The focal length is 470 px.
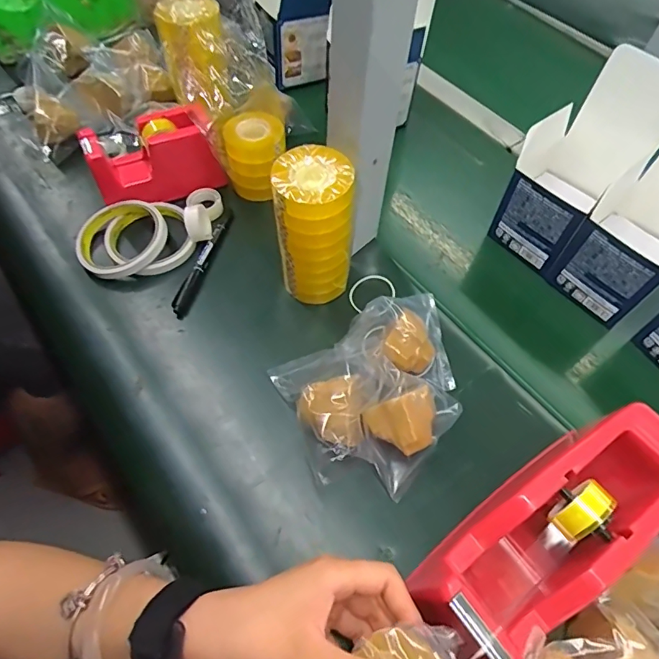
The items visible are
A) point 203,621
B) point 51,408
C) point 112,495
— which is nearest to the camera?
point 203,621

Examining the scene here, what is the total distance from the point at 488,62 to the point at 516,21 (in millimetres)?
67

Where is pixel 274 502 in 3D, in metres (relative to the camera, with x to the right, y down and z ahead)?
(-0.043, 0.134, 0.368)

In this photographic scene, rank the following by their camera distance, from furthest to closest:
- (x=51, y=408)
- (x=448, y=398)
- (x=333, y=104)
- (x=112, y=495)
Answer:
1. (x=112, y=495)
2. (x=51, y=408)
3. (x=448, y=398)
4. (x=333, y=104)

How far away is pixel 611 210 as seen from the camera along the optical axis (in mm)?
469

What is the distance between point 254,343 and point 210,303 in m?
0.061

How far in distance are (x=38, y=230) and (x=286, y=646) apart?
0.427m

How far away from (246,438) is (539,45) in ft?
2.647

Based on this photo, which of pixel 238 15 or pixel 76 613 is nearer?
pixel 76 613

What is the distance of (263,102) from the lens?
46.6 cm

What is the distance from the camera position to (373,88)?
0.328 m

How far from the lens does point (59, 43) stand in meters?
0.530

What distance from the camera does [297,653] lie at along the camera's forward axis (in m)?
0.240

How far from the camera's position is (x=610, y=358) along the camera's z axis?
1.605 feet

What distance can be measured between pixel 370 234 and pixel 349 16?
201mm

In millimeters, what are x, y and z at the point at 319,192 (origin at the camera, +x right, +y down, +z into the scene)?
(-7, -102, 351)

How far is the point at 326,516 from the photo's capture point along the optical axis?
367mm

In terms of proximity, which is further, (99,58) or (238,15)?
(99,58)

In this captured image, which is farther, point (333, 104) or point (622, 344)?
point (622, 344)

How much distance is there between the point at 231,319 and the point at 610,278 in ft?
1.161

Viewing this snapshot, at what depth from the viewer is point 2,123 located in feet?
1.753

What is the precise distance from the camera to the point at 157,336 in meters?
0.435

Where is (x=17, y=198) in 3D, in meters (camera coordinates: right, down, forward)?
(-0.344, -0.145, 0.521)
